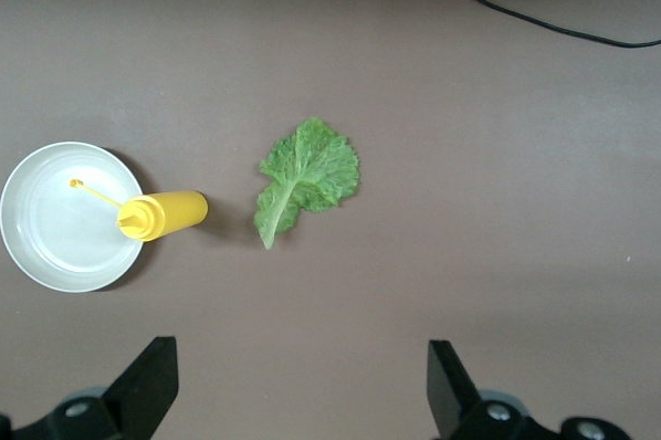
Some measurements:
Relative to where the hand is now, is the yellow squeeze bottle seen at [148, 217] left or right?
Left

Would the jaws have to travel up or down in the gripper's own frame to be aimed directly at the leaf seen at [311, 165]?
Up

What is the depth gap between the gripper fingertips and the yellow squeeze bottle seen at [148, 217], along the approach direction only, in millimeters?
267 mm

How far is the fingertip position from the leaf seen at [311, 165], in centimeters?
39.9 cm

